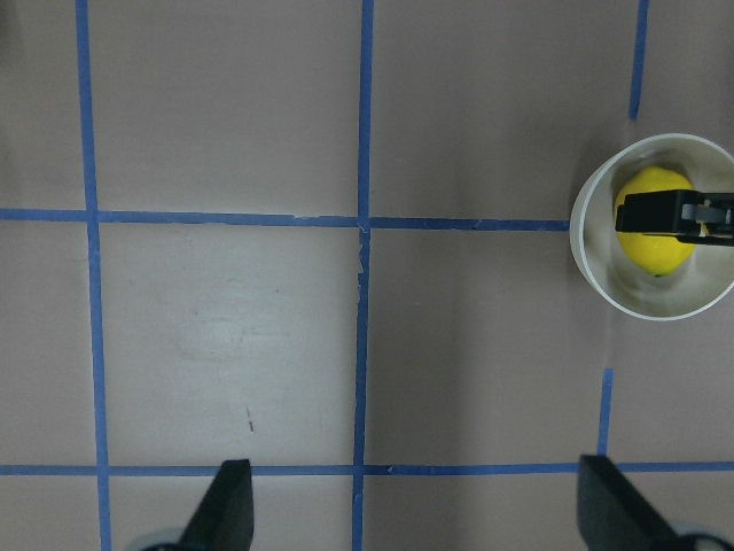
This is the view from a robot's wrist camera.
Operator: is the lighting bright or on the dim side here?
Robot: It's on the dim side, with a faint soft glare on the surface at left.
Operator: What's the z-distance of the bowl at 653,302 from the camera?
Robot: about 46.8 cm
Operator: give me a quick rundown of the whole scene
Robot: A grey surface is marked with a grid of blue lines. On the right, a white bowl holds a yellow lemon-like object, with a black mechanical part reaching over it. Two dark gripper fingers poke in from the bottom edge.
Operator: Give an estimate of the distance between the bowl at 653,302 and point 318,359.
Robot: about 30.4 cm
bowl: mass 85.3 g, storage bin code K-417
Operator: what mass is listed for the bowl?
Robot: The bowl's mass is listed as 85.3 g.
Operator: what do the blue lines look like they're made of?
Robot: Thin strips of blue tape
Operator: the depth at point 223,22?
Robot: about 44.9 cm
